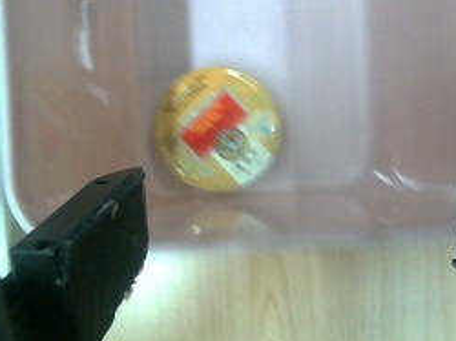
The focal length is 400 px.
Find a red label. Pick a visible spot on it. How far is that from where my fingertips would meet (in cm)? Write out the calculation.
Where the fingertips would meet: at (295, 196), depth ≈ 11.2 cm
Red label: at (223, 115), depth ≈ 23.5 cm
Ahead = object depth - fingertip depth = 23.5 - 11.2 = 12.3 cm
Right of the fingertips ≈ -3.3 cm
Down from the fingertips ≈ -4.0 cm
Straight-line distance = sqrt(ahead^2 + right^2 + down^2) = sqrt(12.3^2 + (-3.3)^2 + (-4.0)^2) = 13.3 cm
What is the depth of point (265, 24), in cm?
24.6
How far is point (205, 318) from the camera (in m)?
0.252
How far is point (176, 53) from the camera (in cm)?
24.5
